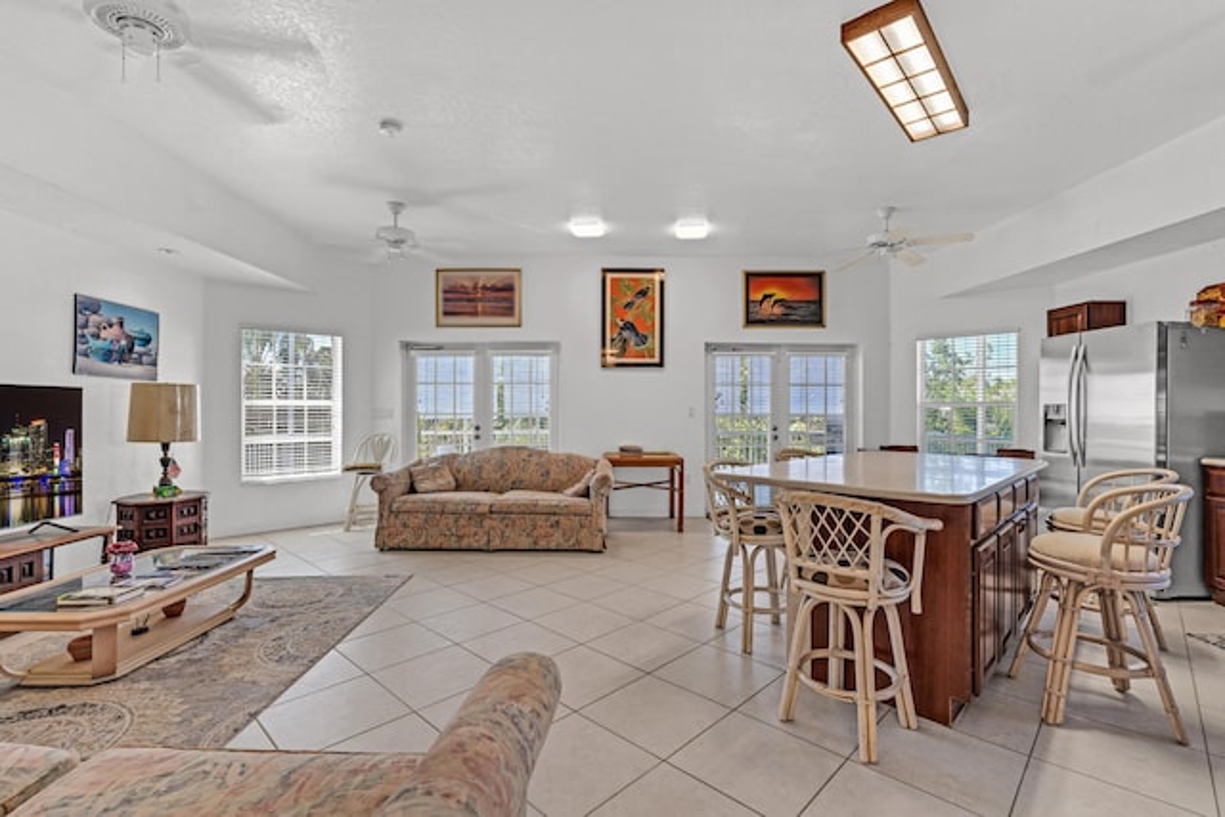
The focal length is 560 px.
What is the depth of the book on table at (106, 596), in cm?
248.8
